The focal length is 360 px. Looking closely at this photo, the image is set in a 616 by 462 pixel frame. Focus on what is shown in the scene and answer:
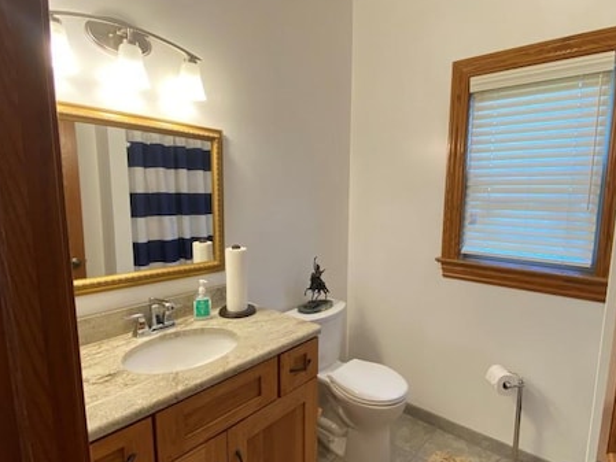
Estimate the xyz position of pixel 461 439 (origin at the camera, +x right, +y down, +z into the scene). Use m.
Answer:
(0.89, 1.20, 2.00)

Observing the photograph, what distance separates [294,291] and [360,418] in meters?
0.73

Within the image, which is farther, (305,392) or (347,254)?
(347,254)

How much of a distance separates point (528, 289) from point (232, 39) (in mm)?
1825

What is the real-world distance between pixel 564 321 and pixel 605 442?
1.25m

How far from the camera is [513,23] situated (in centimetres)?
170

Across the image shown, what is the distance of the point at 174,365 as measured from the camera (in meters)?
1.34

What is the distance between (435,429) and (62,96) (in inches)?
94.8

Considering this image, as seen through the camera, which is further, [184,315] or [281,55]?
[281,55]

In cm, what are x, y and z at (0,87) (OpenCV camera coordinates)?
(-28, -13, 35)

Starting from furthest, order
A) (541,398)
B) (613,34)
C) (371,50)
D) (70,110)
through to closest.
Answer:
1. (371,50)
2. (541,398)
3. (613,34)
4. (70,110)

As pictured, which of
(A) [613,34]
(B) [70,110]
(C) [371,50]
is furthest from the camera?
(C) [371,50]

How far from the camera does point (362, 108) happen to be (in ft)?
7.41

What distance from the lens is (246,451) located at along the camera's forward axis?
3.87 ft

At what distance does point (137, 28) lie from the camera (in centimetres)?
137

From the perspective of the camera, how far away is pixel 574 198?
1.61 m

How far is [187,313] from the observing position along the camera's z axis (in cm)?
157

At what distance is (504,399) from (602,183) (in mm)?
1178

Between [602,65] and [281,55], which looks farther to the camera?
[281,55]

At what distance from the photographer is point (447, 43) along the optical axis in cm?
190

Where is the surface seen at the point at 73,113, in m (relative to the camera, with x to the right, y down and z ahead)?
(-0.76, -0.38, 1.24)

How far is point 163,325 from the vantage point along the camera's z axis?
4.68 feet

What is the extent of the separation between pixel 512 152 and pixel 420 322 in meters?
1.05
